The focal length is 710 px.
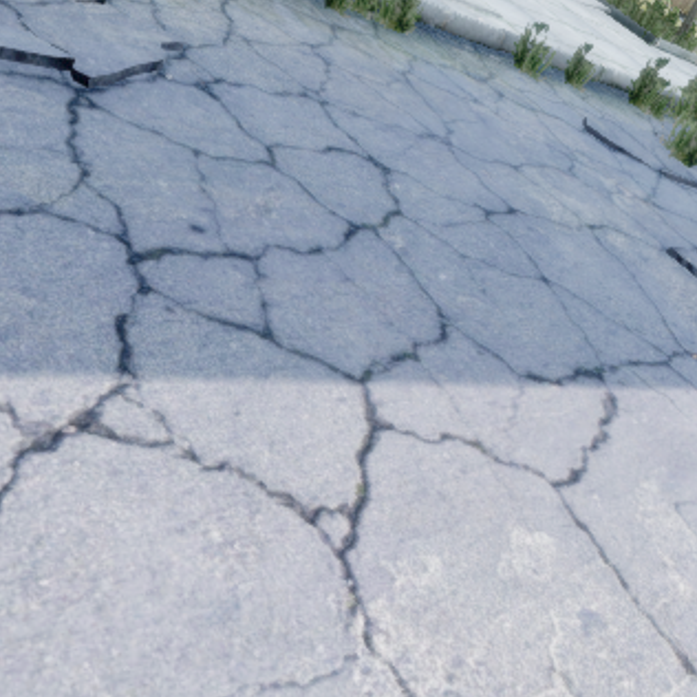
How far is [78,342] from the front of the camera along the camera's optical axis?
1809 mm

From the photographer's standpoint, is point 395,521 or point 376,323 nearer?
point 395,521

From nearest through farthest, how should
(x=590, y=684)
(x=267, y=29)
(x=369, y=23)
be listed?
1. (x=590, y=684)
2. (x=267, y=29)
3. (x=369, y=23)

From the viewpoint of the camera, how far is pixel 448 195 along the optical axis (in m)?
3.47

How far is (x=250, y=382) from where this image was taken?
192 centimetres

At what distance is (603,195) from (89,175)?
3248 millimetres

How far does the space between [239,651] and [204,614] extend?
10cm

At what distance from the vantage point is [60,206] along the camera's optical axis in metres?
2.22

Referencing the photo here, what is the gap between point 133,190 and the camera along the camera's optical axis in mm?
2433

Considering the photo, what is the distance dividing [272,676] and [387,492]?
60 centimetres

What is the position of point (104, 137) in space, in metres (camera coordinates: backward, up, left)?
(-2.62, 0.70, 0.82)

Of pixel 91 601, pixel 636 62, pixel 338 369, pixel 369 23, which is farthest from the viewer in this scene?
pixel 636 62

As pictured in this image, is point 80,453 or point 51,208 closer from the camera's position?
point 80,453

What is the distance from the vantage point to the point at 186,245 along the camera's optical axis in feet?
7.56

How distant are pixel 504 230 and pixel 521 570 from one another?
204 centimetres

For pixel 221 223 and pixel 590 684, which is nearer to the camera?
pixel 590 684

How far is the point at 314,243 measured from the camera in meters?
2.62

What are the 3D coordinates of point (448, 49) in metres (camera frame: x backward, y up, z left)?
(-5.69, 2.26, -0.80)

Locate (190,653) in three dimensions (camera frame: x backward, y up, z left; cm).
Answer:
(-129, -57, 29)

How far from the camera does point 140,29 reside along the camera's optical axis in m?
3.43

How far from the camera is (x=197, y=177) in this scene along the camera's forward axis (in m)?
2.66

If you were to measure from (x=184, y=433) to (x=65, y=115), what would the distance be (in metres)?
1.47

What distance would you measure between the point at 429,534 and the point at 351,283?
1059 mm
